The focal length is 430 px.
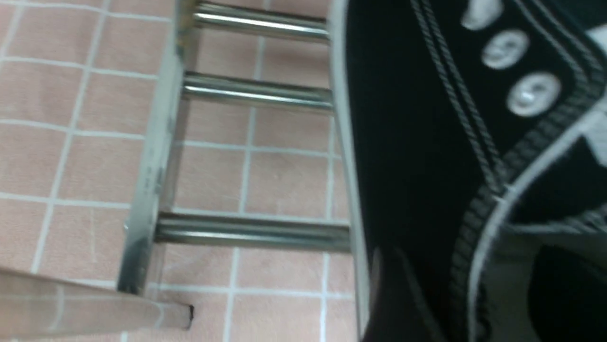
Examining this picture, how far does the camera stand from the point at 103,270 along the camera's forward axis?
0.702ft

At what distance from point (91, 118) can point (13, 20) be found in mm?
83

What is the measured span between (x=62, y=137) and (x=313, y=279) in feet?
0.51

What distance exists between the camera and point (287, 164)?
0.806 feet

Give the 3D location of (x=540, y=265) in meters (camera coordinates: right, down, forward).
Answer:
(0.053, 0.020, 0.098)

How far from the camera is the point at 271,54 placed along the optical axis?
27.0 centimetres

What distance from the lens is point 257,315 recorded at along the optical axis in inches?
8.54

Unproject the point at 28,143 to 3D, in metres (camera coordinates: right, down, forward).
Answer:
(-0.148, -0.018, 0.230)

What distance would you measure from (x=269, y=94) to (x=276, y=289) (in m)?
0.10

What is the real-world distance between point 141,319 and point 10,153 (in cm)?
15.2

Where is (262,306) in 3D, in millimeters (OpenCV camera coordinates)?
(-22, 66, 219)

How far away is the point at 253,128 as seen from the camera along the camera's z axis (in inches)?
9.86

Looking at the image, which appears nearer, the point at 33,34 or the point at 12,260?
the point at 12,260

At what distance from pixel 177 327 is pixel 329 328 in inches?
2.95

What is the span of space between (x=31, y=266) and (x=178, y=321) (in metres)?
0.08

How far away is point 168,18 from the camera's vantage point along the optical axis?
268 millimetres

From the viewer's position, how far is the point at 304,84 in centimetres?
26.6

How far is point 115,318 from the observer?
11.0 centimetres

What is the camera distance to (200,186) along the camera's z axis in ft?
0.77
